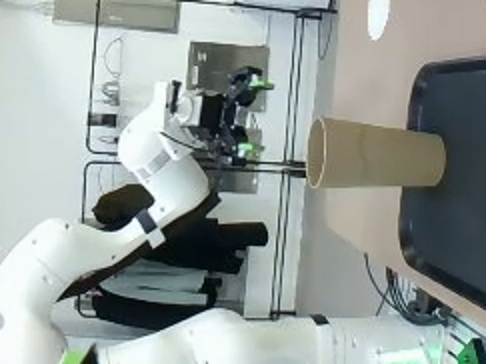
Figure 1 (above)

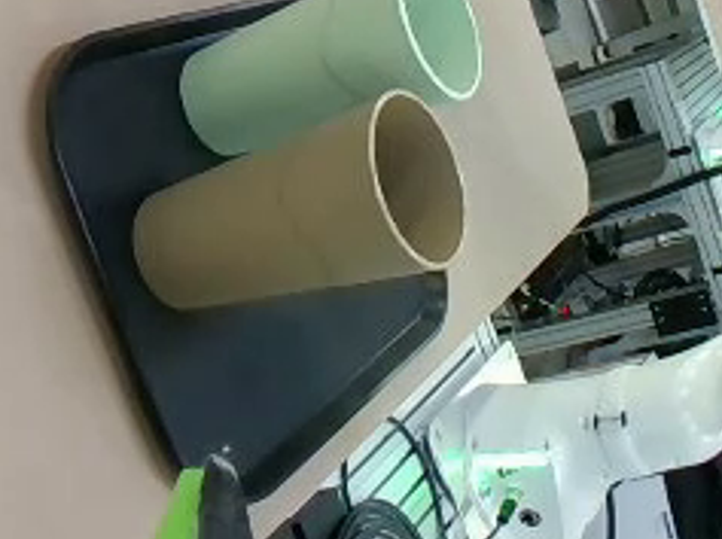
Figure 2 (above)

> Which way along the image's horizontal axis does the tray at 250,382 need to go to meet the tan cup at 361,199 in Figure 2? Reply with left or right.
right
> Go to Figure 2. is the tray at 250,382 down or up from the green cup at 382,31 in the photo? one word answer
down
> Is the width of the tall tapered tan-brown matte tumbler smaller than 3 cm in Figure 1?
Nope.
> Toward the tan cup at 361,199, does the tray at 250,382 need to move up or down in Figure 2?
up
